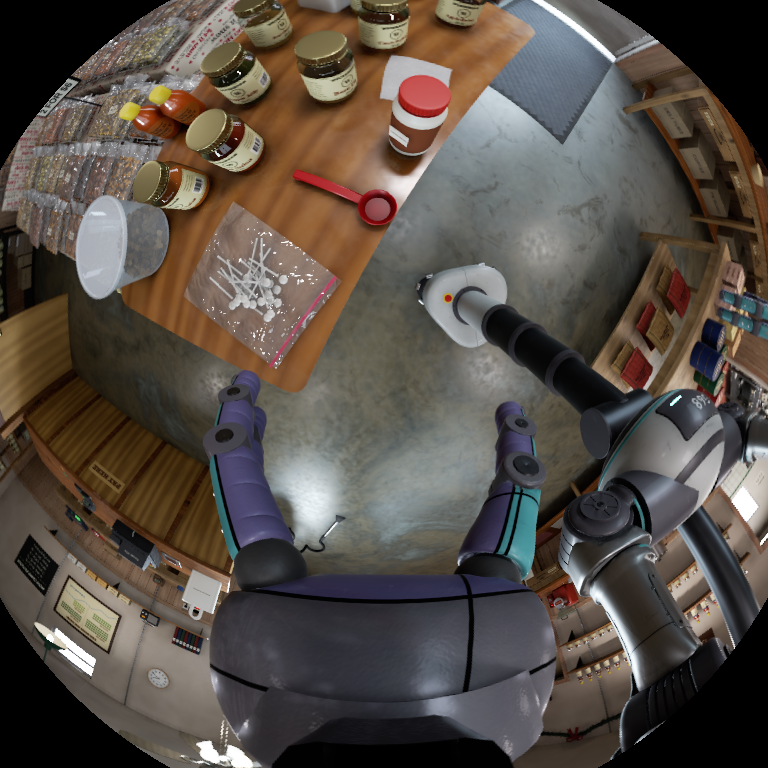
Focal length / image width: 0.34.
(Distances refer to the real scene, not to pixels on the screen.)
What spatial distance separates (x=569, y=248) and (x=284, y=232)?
1.677 m

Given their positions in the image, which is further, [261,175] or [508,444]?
[261,175]

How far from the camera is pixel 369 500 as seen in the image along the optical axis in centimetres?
216.6

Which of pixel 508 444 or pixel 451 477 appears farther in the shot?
pixel 451 477

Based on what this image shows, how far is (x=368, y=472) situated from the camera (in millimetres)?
1991

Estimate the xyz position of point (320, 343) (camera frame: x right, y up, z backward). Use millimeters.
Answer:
(-103, 66, -419)

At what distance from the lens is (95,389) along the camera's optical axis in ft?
5.196

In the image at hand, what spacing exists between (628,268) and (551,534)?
2.926 m

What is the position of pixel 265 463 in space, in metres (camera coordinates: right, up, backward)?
(-0.967, -0.648, -1.948)

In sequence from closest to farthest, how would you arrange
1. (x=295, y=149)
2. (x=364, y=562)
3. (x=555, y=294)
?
(x=295, y=149) → (x=555, y=294) → (x=364, y=562)

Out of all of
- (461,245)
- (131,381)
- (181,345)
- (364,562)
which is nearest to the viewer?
(461,245)

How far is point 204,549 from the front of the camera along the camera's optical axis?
1.395 meters

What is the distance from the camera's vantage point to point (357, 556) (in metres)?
2.732

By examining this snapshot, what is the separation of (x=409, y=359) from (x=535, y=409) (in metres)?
1.057

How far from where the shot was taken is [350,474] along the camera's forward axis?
6.560 feet

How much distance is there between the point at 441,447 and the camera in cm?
188.4

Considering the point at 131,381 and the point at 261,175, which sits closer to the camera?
the point at 261,175

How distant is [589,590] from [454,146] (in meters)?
1.683

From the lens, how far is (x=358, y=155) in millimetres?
281

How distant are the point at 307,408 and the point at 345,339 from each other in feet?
1.801

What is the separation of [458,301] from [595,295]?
3.801ft

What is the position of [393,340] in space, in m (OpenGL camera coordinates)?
(0.054, 0.248, -1.494)

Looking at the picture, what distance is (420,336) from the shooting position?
1.485 m
